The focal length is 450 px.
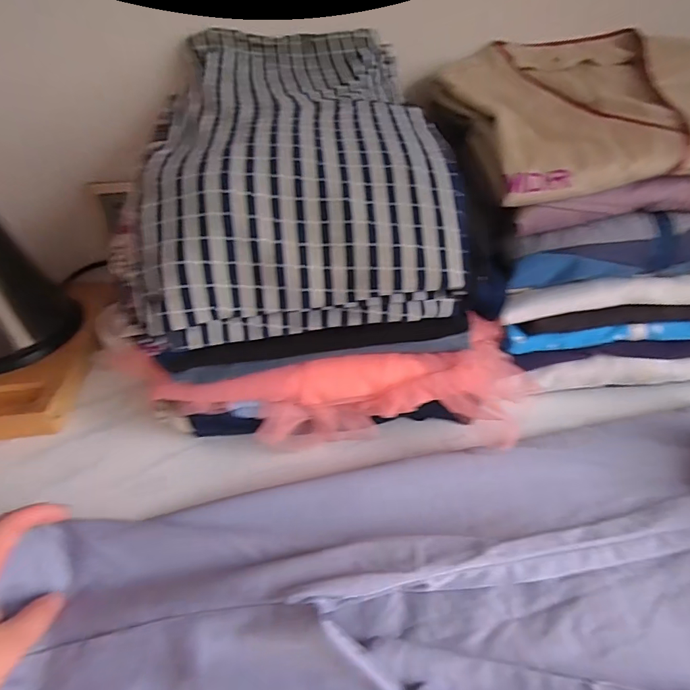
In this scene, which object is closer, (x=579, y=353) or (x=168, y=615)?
(x=168, y=615)

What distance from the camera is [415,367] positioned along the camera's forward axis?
1.163ft

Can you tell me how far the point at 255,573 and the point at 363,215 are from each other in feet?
0.794

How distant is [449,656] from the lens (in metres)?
0.270

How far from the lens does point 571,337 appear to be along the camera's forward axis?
16.63 inches

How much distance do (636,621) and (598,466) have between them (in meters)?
0.121

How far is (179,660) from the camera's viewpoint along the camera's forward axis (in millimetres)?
266

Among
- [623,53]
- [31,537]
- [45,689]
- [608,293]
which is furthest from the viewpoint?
[623,53]

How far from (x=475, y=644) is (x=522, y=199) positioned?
308 millimetres

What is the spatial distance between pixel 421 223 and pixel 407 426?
20.9cm

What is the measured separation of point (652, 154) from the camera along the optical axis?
12.81 inches

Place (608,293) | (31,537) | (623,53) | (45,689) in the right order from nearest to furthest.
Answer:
(45,689)
(31,537)
(608,293)
(623,53)

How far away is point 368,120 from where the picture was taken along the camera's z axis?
314mm

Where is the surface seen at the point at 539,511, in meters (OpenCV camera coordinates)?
(0.152, 0.131, 0.349)

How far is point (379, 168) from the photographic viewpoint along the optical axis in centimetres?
27.6

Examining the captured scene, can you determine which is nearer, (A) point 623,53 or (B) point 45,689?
(B) point 45,689

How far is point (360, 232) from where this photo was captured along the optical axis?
0.261 metres

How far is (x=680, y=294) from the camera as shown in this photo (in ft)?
1.352

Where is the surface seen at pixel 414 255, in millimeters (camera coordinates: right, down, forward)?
(41, -52, 260)

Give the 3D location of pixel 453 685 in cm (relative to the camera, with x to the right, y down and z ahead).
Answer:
(6.4, 20.0, 26.2)

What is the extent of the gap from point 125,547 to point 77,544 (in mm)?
36

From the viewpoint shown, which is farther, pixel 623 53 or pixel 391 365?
pixel 623 53

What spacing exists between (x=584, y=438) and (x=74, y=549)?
42.7 cm
